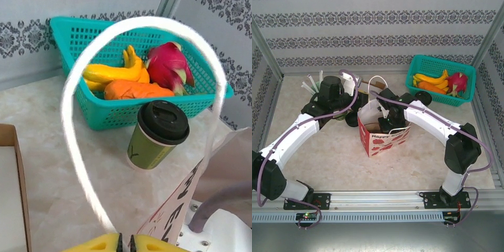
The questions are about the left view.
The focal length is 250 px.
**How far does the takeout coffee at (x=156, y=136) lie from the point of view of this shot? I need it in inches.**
About 14.9 in.

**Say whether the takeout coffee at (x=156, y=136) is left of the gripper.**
No.

